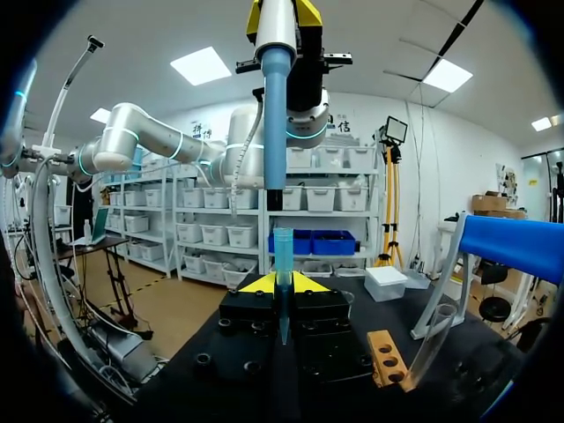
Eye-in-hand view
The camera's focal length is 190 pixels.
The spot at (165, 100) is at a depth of 2.173 m.
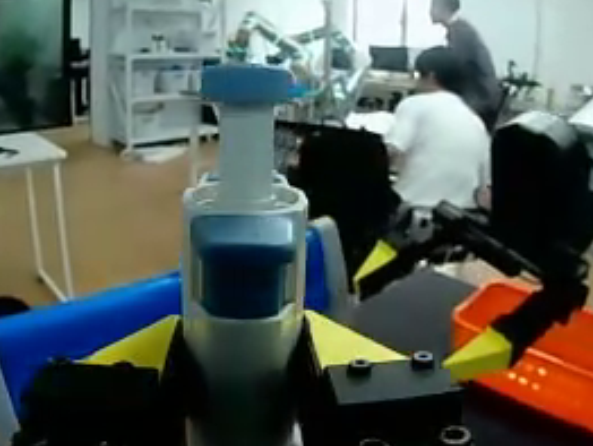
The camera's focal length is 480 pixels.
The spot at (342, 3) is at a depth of 6.004 m.
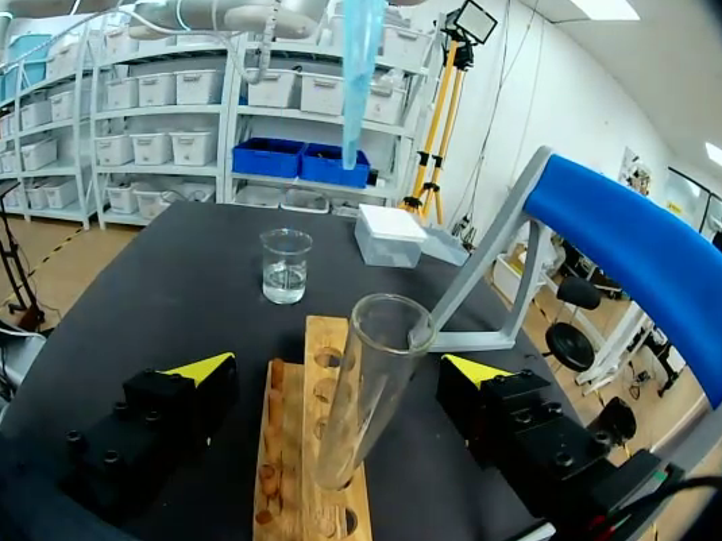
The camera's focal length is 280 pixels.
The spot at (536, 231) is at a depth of 0.275 m.
